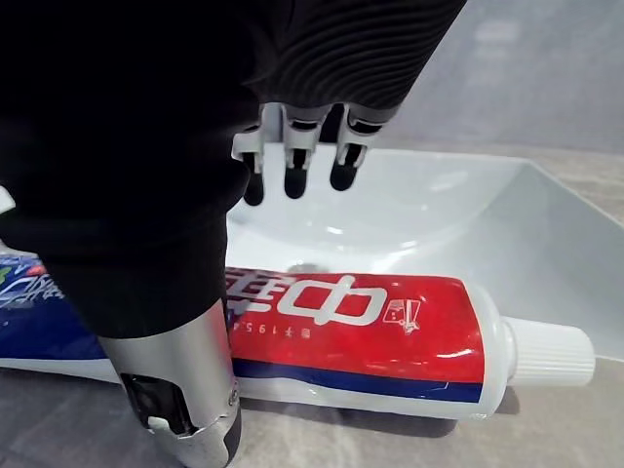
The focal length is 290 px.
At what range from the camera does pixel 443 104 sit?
1.304 ft

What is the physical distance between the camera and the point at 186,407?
64 millimetres

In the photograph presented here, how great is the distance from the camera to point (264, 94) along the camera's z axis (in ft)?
0.247

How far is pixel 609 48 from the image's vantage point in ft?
1.059

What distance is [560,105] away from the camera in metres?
0.362

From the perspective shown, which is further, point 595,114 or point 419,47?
point 595,114

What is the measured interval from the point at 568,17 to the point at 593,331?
1.296 ft

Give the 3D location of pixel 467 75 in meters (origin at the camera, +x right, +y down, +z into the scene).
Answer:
(0.212, -0.220, 0.378)

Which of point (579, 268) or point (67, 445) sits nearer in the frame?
point (67, 445)

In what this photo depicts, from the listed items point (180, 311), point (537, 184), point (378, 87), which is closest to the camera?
point (180, 311)

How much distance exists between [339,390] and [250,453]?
0.099 feet

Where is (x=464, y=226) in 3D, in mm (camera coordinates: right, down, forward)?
(185, -22, 338)

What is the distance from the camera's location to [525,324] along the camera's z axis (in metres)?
0.087

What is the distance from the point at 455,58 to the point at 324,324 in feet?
1.407

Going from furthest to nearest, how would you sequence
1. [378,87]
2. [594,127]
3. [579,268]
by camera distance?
[594,127], [579,268], [378,87]

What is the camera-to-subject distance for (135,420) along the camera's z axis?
84mm

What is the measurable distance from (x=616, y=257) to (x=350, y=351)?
150 millimetres

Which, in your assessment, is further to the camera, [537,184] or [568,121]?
[568,121]

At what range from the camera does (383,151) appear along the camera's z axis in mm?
350

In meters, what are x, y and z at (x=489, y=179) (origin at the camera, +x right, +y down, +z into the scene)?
(0.207, -0.073, 0.327)

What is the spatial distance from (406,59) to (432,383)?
0.082m

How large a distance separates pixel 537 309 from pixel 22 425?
0.788ft

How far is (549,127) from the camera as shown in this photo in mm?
374
